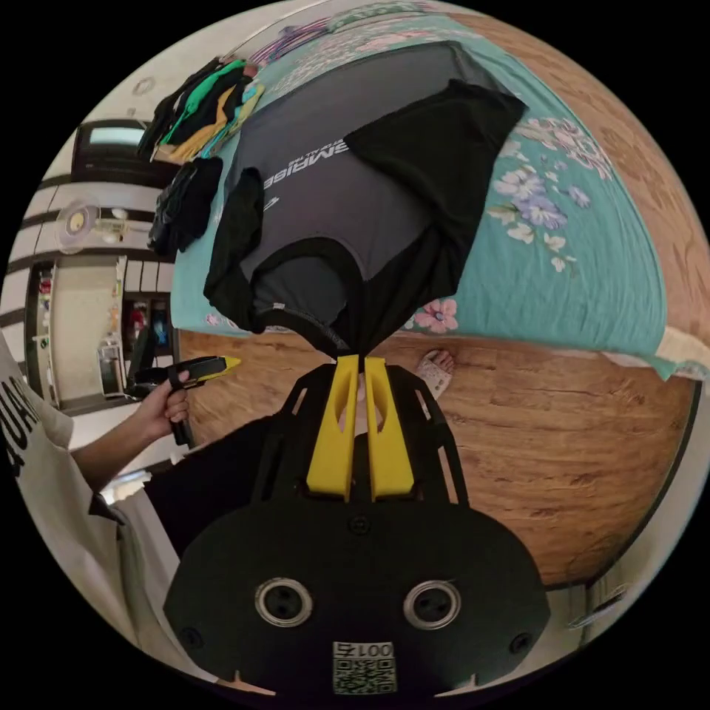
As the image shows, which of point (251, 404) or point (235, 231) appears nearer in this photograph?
point (235, 231)

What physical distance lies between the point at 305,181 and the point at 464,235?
12.73 inches

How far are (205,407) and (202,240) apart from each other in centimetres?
240.2

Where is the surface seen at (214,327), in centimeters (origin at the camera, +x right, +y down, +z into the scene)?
(-41.5, -10.1, 51.4)

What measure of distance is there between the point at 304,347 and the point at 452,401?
0.91 metres

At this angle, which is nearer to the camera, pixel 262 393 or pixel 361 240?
pixel 361 240

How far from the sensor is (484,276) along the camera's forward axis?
191mm

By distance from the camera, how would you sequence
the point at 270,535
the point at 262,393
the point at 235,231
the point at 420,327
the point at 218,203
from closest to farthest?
the point at 270,535 < the point at 420,327 < the point at 235,231 < the point at 218,203 < the point at 262,393

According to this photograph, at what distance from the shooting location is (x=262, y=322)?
0.36 metres

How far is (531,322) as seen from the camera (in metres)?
0.18

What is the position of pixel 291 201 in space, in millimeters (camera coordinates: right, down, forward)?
(-124, -304, 314)

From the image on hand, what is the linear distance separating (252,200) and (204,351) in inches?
89.66

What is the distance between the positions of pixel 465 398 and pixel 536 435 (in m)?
0.41

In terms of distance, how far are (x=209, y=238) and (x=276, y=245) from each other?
16.36 inches

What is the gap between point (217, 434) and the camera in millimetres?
2131

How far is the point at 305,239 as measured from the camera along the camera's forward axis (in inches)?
11.60

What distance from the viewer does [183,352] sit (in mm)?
2438

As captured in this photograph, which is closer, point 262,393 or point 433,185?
point 433,185

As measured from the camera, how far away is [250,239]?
353 mm

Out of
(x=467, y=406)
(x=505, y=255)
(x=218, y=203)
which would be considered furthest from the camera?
(x=467, y=406)

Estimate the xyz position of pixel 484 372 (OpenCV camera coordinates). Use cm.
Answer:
(56.2, 4.5, 81.5)

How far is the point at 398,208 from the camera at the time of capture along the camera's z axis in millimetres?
222

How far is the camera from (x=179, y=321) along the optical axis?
0.67m
